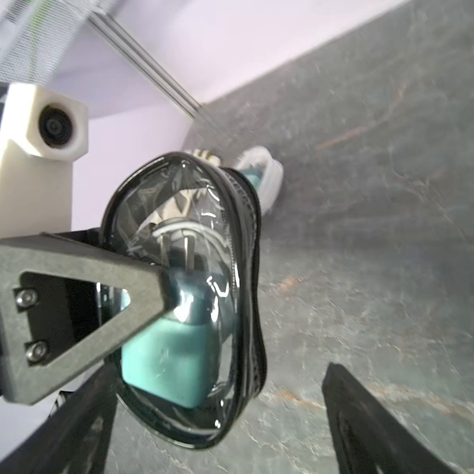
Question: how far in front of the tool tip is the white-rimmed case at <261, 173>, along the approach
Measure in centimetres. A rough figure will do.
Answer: 28

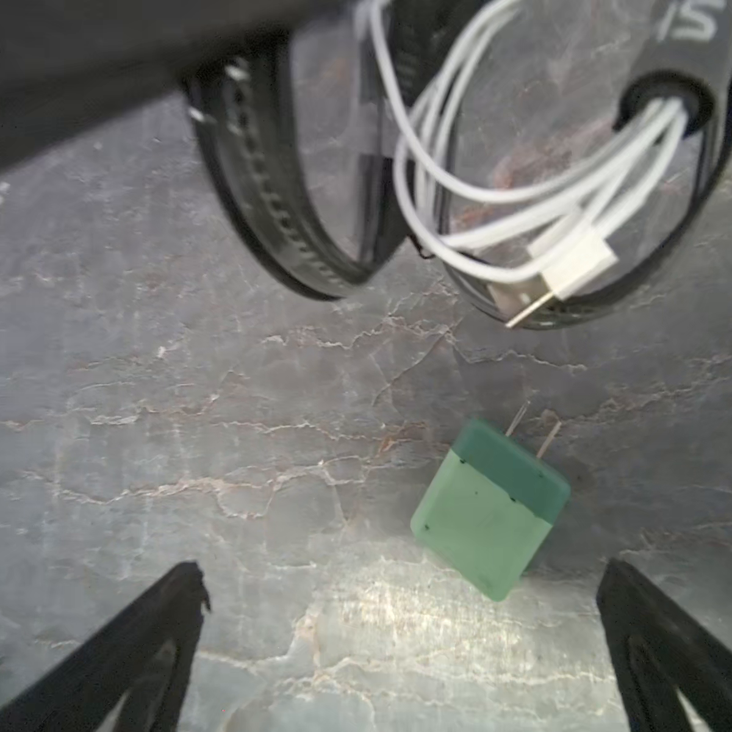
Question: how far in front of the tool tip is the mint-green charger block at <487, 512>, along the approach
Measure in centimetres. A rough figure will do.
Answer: 4

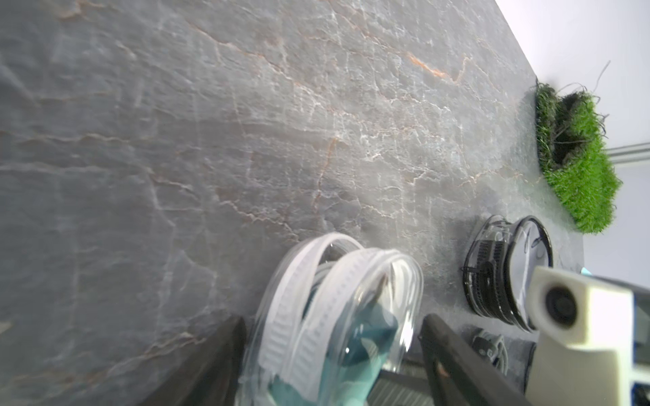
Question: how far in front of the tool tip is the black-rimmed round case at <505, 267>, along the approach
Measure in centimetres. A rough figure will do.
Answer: 8

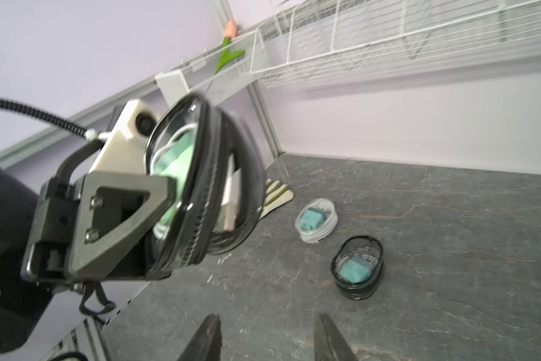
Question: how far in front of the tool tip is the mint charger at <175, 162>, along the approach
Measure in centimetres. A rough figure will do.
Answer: 8

